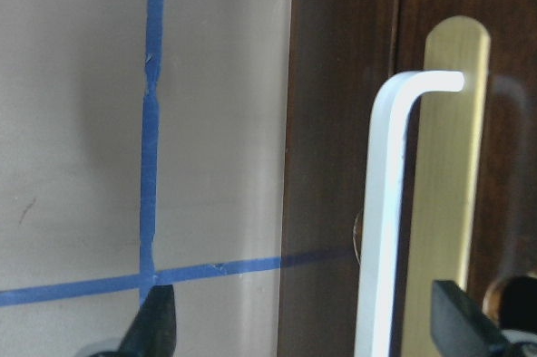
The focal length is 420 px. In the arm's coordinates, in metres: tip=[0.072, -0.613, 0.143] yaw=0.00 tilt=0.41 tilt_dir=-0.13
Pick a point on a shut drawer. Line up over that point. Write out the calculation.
Shut drawer: pixel (520, 102)
Where the gripper would land: (203, 193)
Gap right in the image ≈ 0.069 m
Gap up in the image ≈ 0.072 m
Image right, in the arm's axes = (cos(yaw), sin(yaw)) = (cos(0.00), sin(0.00)) = (1.000, 0.000)
Image up, in the arm's axes = (-sin(yaw), cos(yaw)) = (0.000, 1.000)
Move = gap right × image right + gap up × image up = 0.069 × (1.000, 0.000) + 0.072 × (0.000, 1.000) = (0.069, 0.072) m
Target = tip + move = (0.072, -0.613) + (0.069, 0.072) = (0.141, -0.541) m
Length of the move = √(0.069² + 0.072²) = 0.100 m
Lined up before moving (within 0.02 m)? 0.100 ≥ 0.02, so no
